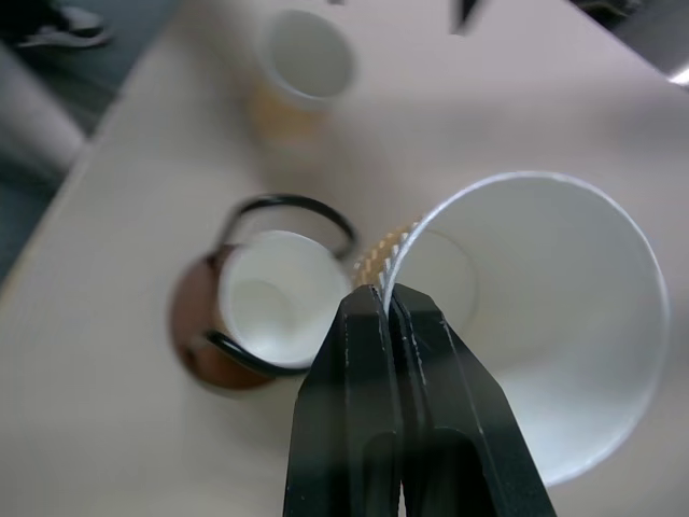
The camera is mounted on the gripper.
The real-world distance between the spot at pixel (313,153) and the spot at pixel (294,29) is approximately 0.102 m.
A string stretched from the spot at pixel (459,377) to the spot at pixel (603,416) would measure 0.055 m.
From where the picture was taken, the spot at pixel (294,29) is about 0.298 m away.
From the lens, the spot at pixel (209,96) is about 0.348 m away.
